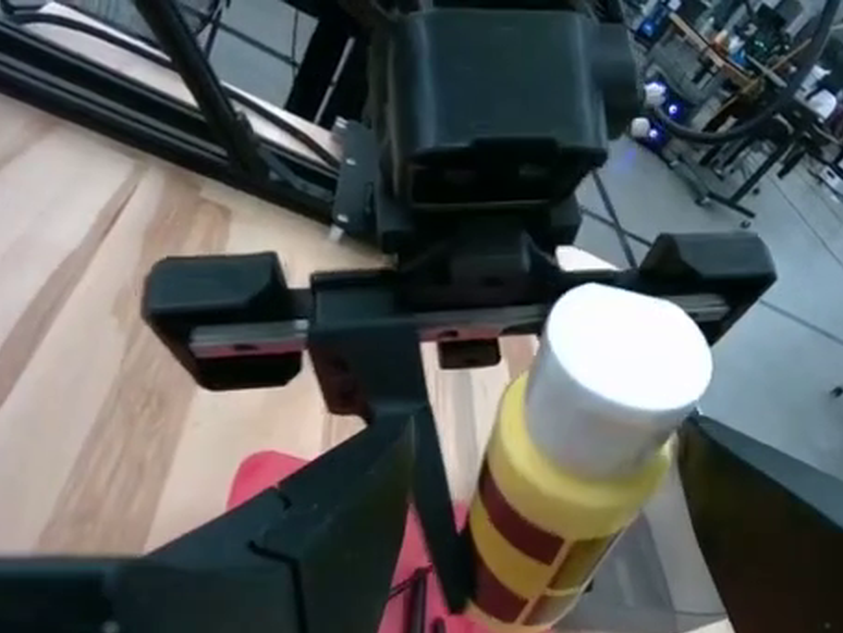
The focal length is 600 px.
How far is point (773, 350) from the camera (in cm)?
351.1
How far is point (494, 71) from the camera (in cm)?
13.2
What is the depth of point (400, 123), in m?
0.14
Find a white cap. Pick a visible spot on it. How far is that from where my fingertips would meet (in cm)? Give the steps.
Where the fingertips would meet: at (550, 438), depth ≈ 10.9 cm
White cap: at (622, 371), depth ≈ 9.0 cm
Forward = object depth - fingertip depth = 9.0 - 10.9 = -1.9 cm
Right of the fingertips ≈ 0.9 cm
Down from the fingertips ≈ -1.3 cm
Distance = √(forward² + right² + down²) = √((-1.9)² + 0.9² + (-1.3)²) = 2.5 cm
